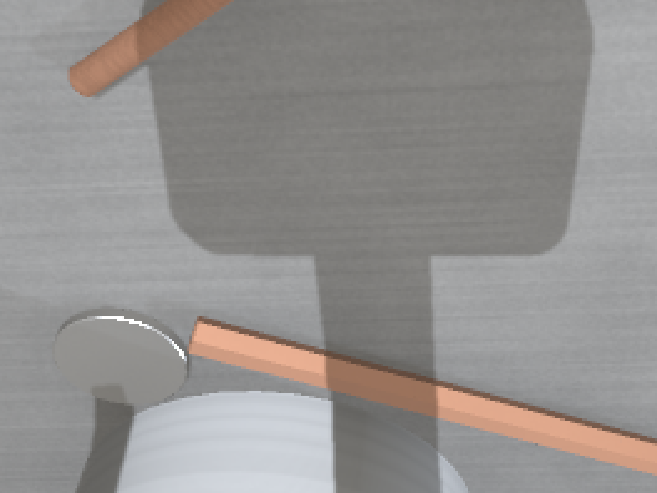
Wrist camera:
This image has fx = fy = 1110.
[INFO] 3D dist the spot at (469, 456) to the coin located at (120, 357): 57 millimeters.
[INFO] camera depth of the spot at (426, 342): 160 millimeters.
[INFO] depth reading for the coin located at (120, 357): 166 millimeters.
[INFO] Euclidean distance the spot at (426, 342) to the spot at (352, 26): 53 millimeters.
